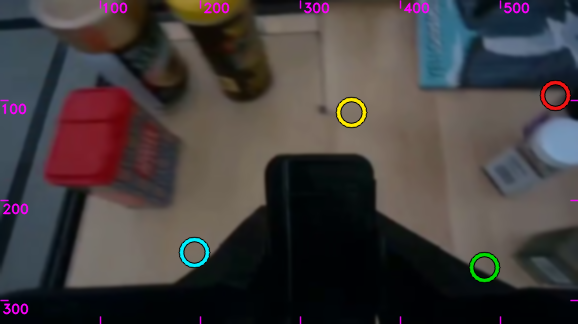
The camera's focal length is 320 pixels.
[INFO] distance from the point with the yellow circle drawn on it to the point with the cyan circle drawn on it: 275 millimetres
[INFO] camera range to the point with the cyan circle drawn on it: 246 millimetres
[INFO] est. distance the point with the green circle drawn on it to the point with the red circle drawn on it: 243 millimetres
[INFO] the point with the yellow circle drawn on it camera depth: 426 millimetres
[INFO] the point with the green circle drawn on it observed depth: 341 millimetres
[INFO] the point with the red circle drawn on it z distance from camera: 394 millimetres
